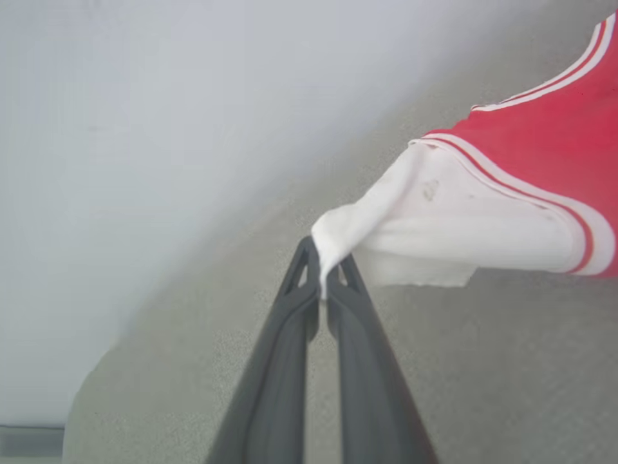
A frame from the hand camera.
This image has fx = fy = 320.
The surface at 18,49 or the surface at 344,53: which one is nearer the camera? The surface at 18,49
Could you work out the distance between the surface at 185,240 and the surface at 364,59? 43.2 cm
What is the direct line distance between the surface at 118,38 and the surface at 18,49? 10.0 cm
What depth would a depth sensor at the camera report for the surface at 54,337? 62.2 cm
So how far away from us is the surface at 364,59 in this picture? 47.3 cm
